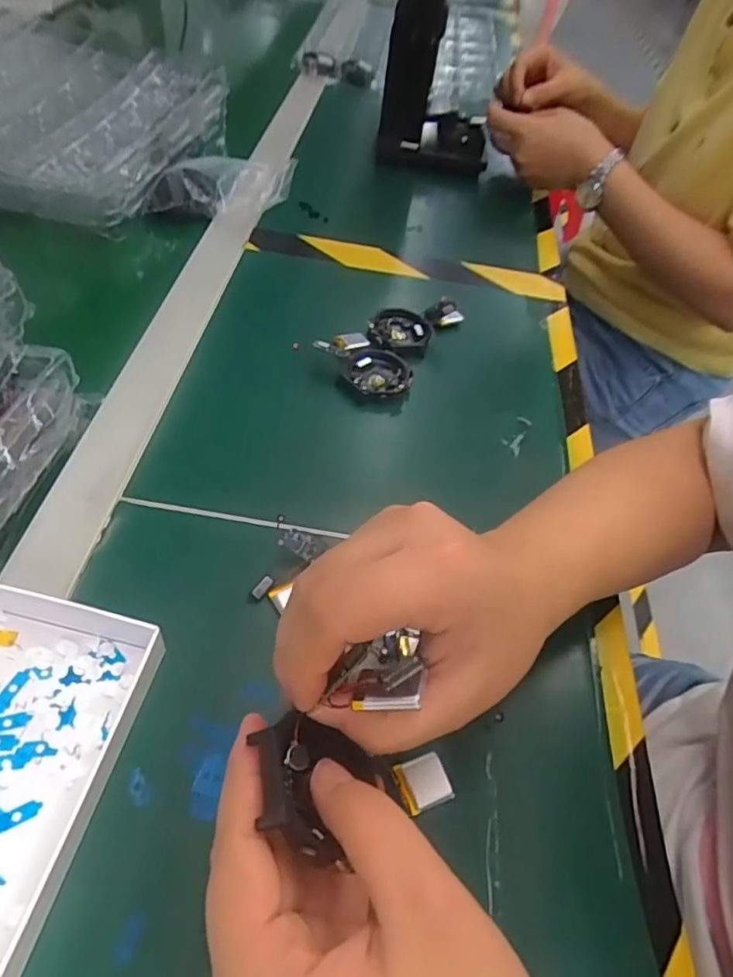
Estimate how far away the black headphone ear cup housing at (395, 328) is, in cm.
47.5
